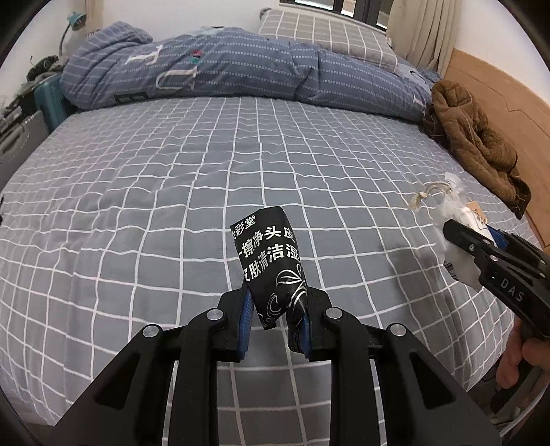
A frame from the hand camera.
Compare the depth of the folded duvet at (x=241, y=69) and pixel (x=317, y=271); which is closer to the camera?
Pixel (x=317, y=271)

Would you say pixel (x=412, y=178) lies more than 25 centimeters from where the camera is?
Yes

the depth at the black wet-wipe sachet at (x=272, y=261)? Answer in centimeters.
Approx. 8.8 centimeters

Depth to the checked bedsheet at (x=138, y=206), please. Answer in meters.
Approx. 0.235 meters

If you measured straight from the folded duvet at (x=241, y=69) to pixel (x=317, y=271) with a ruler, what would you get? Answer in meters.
Approx. 0.618 meters

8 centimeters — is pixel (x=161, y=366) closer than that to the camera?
Yes

